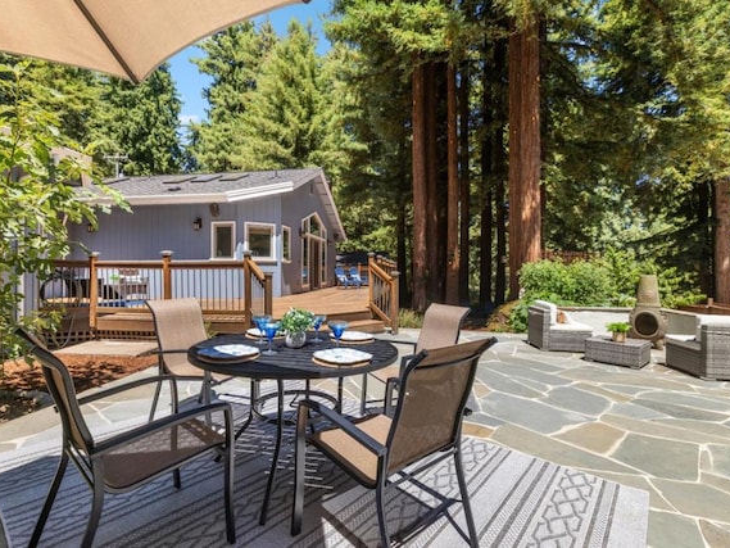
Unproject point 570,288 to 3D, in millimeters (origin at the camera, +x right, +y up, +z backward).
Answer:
(4340, -297, -8740)

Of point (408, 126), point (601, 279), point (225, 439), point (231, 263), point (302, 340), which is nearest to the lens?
point (225, 439)

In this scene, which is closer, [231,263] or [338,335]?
[338,335]

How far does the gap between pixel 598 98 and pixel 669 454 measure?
36.2 ft

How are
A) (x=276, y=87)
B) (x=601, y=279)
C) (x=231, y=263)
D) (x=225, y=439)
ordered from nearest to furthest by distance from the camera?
(x=225, y=439) < (x=231, y=263) < (x=601, y=279) < (x=276, y=87)

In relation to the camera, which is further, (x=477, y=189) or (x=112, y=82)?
(x=112, y=82)

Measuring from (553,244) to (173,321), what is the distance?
19.8m

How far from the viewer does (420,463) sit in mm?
3005

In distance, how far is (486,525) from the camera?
230cm

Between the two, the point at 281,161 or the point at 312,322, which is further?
the point at 281,161

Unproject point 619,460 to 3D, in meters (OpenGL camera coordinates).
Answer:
(1.90, -1.39, -3.10)

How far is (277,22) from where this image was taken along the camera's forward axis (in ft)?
81.7

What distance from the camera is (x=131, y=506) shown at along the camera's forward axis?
2381 mm

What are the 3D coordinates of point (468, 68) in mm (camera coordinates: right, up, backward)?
(3339, 6615, -13216)

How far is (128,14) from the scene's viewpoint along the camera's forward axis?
2.11 m

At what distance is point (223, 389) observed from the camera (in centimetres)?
461

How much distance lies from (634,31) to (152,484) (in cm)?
1348

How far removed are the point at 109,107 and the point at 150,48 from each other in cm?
2466

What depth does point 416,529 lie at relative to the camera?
2.19 metres

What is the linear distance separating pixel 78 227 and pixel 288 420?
1054 cm

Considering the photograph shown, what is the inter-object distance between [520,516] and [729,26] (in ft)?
39.6

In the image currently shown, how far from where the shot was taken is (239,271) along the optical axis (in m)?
10.8

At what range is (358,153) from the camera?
54.2ft
